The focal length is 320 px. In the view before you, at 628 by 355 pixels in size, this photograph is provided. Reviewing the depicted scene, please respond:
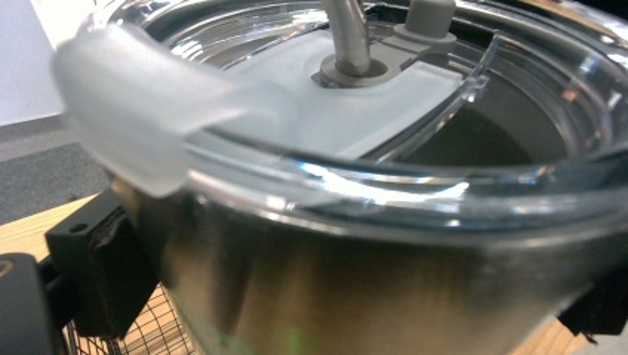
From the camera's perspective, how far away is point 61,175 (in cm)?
125.3

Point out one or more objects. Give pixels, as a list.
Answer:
- clear plastic lid [356, 126]
- metal straw [348, 34]

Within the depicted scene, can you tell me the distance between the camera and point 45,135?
1.420m

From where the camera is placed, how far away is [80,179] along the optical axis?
1.244m

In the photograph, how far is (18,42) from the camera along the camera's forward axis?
121.4cm

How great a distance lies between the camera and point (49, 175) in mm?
1248

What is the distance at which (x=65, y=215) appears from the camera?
1.122ft

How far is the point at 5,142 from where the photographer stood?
1.342m

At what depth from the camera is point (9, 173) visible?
4.047ft
